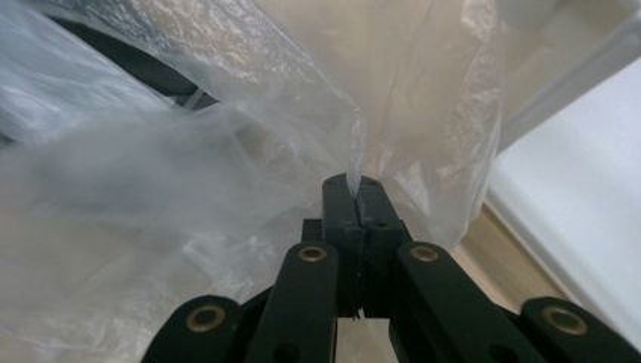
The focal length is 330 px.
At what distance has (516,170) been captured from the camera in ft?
0.441

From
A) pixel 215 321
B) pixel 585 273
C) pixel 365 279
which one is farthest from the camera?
pixel 585 273

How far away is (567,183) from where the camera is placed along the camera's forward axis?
13.3 cm

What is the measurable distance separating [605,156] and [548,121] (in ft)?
0.087

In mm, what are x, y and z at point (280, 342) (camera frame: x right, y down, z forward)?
(-6, 24, 49)

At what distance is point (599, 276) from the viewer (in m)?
0.126

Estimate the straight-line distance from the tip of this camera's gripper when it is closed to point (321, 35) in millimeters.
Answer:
79

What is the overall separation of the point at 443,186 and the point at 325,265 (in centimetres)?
7.0

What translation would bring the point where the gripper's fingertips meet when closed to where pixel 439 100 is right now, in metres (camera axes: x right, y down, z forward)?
(0.038, -0.038, 0.015)

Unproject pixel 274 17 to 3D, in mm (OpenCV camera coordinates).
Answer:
(-20, -70, 141)

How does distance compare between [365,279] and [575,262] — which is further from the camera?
[575,262]

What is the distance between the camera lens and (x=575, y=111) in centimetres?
13.9

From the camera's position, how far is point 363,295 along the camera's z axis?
7.8cm

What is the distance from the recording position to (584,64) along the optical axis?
7.2cm

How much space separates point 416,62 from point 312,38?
0.155 ft

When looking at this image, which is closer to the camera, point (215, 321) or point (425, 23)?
point (215, 321)

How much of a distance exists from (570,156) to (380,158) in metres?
0.081

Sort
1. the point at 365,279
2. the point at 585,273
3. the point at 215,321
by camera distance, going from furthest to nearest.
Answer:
the point at 585,273
the point at 365,279
the point at 215,321

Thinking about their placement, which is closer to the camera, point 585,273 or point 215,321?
point 215,321

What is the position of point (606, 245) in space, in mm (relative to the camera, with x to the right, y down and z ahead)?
(113, 25, 129)

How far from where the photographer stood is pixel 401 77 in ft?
0.443

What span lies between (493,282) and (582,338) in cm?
8.2

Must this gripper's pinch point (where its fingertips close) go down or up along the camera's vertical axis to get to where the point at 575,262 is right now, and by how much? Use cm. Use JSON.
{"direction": "down", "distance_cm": 2.5}

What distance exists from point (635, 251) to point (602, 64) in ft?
0.334

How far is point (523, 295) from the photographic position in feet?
0.412

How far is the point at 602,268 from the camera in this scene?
0.127m

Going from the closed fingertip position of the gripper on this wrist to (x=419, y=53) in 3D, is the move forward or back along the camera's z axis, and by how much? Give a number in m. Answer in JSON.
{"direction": "forward", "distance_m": 0.024}
